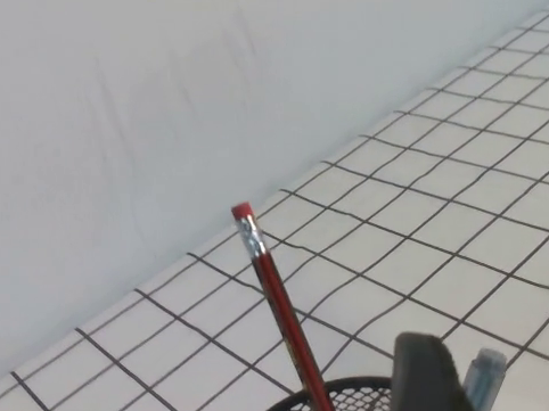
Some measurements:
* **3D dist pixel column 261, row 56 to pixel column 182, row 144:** 0.087m
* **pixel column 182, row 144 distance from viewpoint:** 0.488m
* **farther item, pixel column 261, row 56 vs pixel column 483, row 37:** pixel column 483, row 37
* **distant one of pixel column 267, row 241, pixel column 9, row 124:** pixel column 267, row 241
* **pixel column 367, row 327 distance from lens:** 0.393m
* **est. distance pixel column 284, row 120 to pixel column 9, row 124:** 0.202m
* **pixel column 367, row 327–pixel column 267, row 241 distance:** 0.125m
